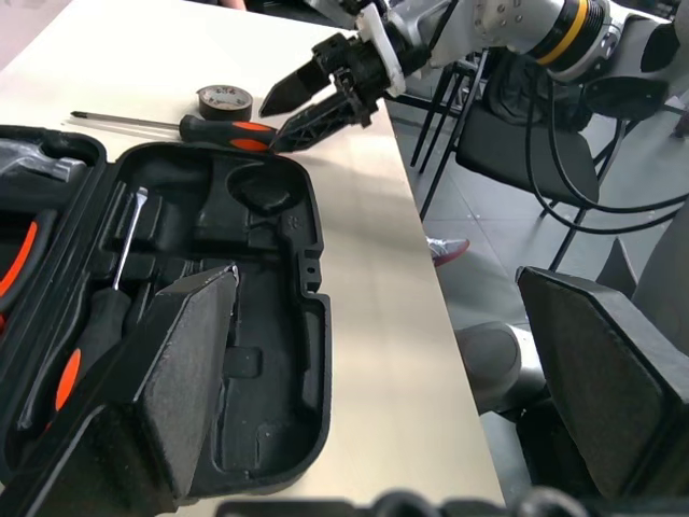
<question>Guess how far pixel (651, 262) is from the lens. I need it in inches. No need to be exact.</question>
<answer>12 in</answer>
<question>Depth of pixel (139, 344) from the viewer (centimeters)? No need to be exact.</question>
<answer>6 cm</answer>
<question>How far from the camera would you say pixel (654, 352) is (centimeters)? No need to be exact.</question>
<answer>6 cm</answer>
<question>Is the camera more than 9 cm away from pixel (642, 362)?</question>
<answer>No</answer>
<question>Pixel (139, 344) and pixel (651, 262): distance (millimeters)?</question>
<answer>338 mm</answer>
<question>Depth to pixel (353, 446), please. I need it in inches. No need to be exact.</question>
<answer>8 in</answer>
